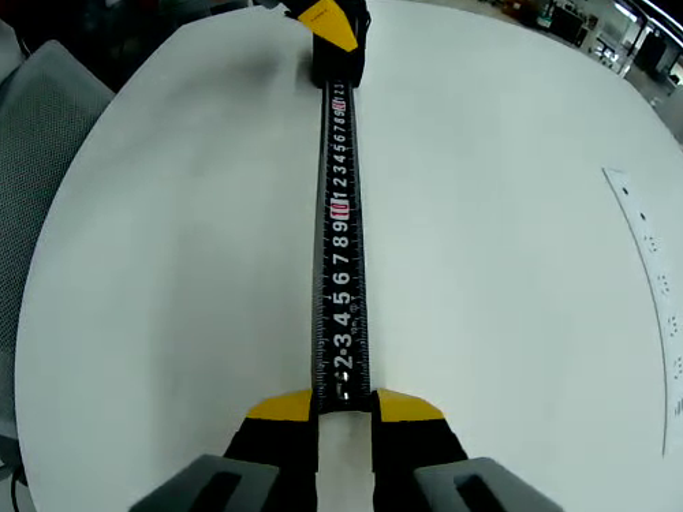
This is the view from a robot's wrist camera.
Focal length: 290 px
How far is the blade at [342, 246] from me, looking through this camera? Give it in cm. 14.5 centimetres
If you measured straight from the blade at [342, 246] to the case at [340, 67] with a ruler, what would you get? Give it in cm. 16.2 centimetres
How much distance separates the camera from the case at [340, 67]? Give it in cm. 20.3 centimetres
